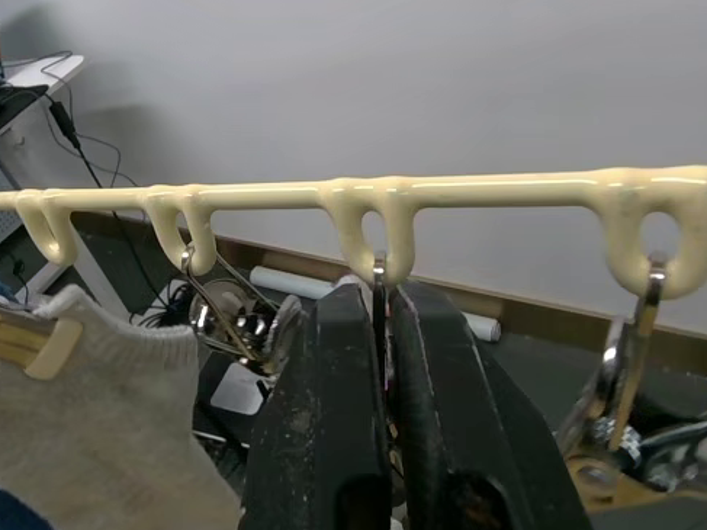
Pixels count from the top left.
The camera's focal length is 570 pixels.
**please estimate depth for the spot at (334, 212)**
Approx. 0.099 m.

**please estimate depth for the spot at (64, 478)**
Approx. 0.216 m.

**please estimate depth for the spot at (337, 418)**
Approx. 0.064 m.

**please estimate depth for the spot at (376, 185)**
Approx. 0.095 m.

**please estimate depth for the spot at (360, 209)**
Approx. 0.097 m.

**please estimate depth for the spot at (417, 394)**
Approx. 0.071 m.

